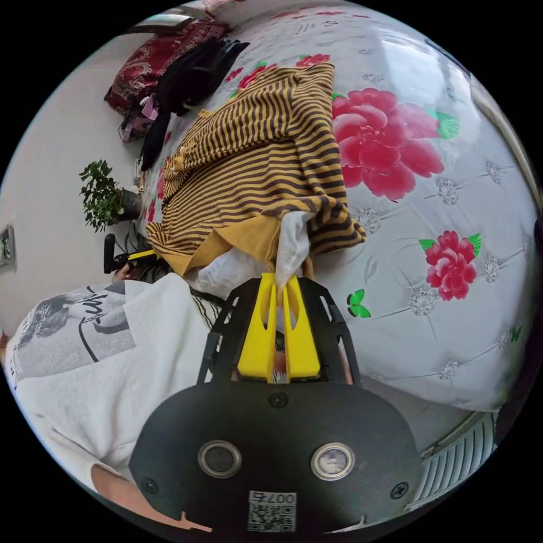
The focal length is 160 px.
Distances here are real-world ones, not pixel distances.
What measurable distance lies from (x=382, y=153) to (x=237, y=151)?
306 mm

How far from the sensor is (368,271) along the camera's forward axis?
20.3 centimetres

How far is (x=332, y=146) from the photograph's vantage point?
0.169 meters

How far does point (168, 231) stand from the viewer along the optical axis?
53.6 cm

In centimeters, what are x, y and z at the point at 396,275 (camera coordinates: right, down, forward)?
(17.1, -0.1, 18.0)

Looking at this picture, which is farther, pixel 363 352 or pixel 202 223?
pixel 202 223

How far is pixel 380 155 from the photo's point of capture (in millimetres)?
159

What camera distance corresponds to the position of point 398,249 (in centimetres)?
17.5

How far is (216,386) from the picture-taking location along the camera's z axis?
0.048 metres

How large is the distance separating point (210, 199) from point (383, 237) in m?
0.403

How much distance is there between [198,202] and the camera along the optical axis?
0.409 meters

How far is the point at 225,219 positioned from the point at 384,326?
14.37 inches

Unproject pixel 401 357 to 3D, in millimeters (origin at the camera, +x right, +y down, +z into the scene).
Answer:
(201, 124, 177)

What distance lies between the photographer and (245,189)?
0.300 m

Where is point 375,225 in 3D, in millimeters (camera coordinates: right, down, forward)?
(146, -72, 189)

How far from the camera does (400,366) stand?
17.8 cm

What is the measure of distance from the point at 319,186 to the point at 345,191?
0.123ft

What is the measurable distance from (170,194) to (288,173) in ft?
1.785

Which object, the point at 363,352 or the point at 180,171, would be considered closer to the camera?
the point at 363,352

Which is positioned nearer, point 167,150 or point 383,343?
point 383,343

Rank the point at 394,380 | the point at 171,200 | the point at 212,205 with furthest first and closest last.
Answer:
the point at 171,200, the point at 212,205, the point at 394,380

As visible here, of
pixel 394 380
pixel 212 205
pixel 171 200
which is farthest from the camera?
pixel 171 200

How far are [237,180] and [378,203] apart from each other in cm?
28.9
